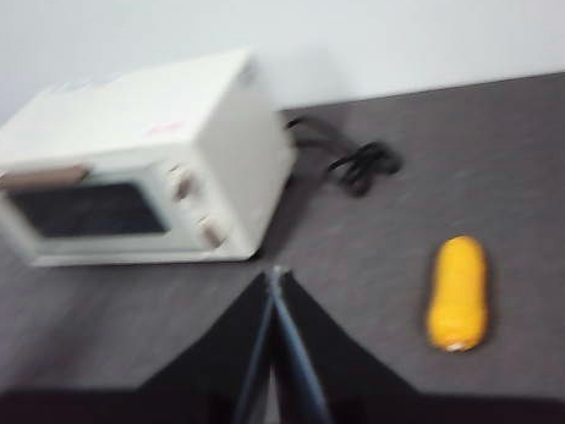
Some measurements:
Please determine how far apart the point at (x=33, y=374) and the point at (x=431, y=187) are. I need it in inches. Roughly 20.5 in
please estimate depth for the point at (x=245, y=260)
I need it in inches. Roughly 27.0 in
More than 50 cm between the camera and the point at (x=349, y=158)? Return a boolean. True
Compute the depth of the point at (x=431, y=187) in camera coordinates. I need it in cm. Roughly 67.6 cm
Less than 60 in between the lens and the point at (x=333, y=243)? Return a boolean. True
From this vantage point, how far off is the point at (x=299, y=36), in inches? Roughly 33.5 in
